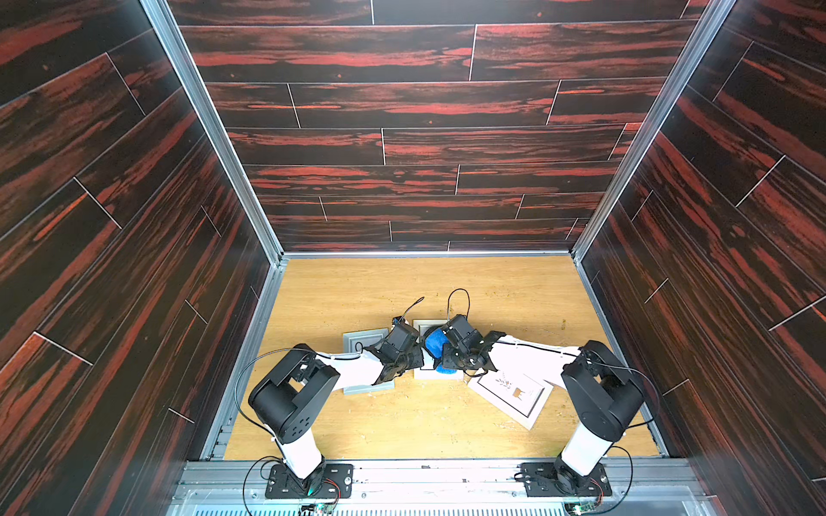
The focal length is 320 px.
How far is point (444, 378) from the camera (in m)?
0.907
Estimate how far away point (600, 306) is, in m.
1.134
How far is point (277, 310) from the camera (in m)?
1.083
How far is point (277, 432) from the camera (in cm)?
46.0
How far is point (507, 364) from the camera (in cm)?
61.7
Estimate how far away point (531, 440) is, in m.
0.813
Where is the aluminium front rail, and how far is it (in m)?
(376, 486), 0.748 m
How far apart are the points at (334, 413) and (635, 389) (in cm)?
69.3
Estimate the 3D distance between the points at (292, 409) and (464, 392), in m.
0.546
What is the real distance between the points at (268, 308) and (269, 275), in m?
0.187
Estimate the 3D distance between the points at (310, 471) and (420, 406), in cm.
32.9
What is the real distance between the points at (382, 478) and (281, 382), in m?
0.442
